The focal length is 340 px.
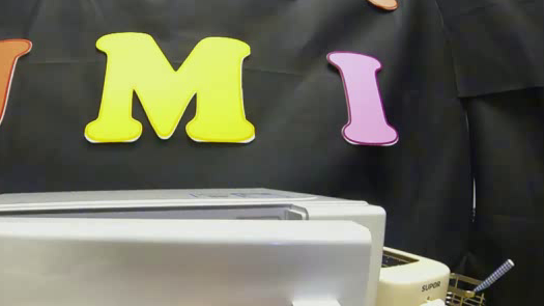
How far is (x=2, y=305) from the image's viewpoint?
0.100 m

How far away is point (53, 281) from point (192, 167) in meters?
0.517

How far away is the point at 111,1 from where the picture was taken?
62.3cm

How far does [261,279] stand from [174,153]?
1.704 ft

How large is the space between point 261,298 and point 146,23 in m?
0.711

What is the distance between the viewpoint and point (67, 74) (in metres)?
0.551

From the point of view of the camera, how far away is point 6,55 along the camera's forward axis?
0.492 m

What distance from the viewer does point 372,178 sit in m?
0.755

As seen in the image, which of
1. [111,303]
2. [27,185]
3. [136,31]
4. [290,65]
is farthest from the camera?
[290,65]

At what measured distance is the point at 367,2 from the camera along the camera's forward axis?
909 millimetres

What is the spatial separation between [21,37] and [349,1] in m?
0.841

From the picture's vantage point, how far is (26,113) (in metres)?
0.497

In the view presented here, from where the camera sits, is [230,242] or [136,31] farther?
[136,31]

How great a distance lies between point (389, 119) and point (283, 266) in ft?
2.447

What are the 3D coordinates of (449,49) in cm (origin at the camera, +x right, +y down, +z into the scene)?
(60.6, -44.2, 98.6)

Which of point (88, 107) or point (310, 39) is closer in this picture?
point (88, 107)

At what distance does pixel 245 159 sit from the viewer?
2.181 feet

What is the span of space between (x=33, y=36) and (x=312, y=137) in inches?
25.77

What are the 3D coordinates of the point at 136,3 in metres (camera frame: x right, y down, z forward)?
(-0.289, -0.410, 0.648)

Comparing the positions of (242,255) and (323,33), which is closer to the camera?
(242,255)

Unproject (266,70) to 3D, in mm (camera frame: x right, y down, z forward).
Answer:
(-8, -215, 732)

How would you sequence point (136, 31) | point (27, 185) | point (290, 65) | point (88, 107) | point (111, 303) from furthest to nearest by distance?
point (290, 65) > point (136, 31) > point (88, 107) > point (27, 185) > point (111, 303)

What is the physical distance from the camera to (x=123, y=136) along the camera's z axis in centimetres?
57.8
